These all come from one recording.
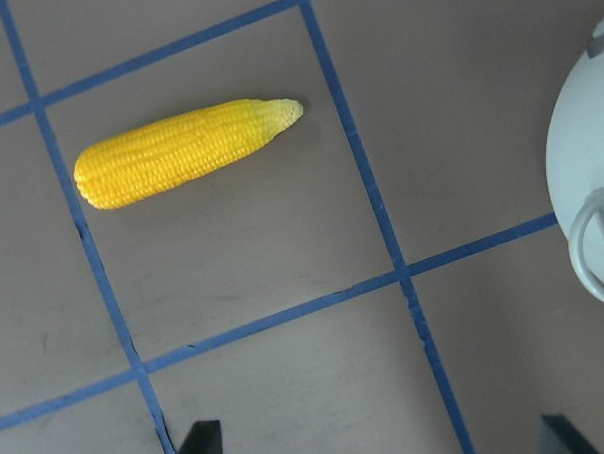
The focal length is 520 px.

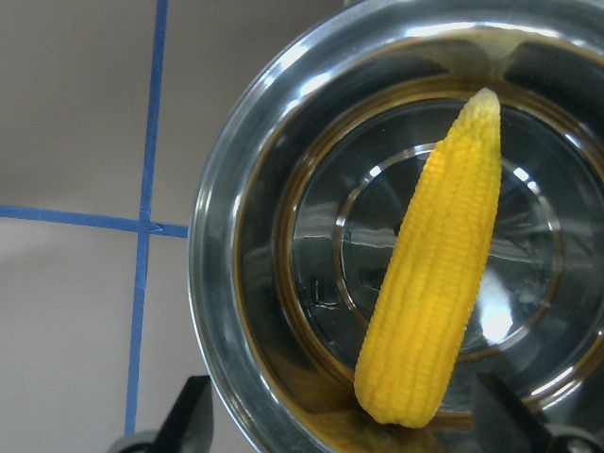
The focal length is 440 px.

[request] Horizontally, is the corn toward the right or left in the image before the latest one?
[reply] Left.
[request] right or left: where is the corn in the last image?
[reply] Right.
